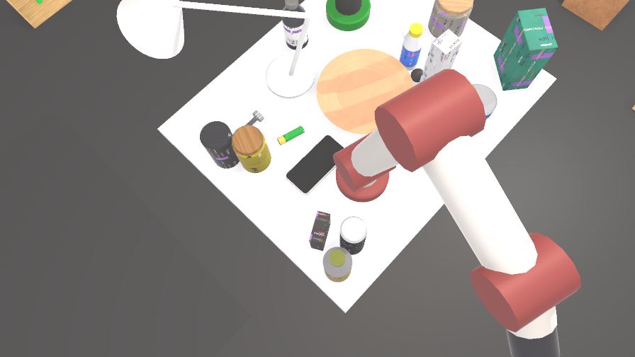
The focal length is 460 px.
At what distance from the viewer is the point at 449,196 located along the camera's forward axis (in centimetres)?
55.7

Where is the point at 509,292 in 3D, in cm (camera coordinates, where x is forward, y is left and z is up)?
(55.3, -23.4, -13.8)

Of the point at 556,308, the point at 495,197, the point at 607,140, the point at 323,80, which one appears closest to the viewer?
the point at 495,197

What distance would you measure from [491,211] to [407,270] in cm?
137.3

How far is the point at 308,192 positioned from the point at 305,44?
15.57 inches

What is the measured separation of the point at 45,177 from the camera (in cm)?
207.8

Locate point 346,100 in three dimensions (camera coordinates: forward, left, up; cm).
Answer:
(110.5, -7.0, 19.0)

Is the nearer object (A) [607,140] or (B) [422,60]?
(B) [422,60]

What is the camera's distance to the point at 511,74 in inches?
41.00

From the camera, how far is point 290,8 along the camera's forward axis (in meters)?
1.037

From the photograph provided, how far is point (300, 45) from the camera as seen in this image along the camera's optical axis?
3.295 ft

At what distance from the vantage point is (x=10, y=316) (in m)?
1.877

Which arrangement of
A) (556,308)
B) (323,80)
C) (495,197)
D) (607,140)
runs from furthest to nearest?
(607,140) → (556,308) → (323,80) → (495,197)

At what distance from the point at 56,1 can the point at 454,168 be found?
2.593 m

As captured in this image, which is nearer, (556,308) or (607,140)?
(556,308)

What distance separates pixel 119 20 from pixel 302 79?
422mm

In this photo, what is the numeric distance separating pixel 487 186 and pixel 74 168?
6.655 ft

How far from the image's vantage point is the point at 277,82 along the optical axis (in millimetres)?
1113

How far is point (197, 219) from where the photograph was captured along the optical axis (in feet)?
6.492

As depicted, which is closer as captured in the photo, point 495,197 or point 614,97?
point 495,197

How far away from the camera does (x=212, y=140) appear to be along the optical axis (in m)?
0.954

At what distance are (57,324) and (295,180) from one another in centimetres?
142.8

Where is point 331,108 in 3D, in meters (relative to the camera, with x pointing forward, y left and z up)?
(1.090, -0.033, 0.169)
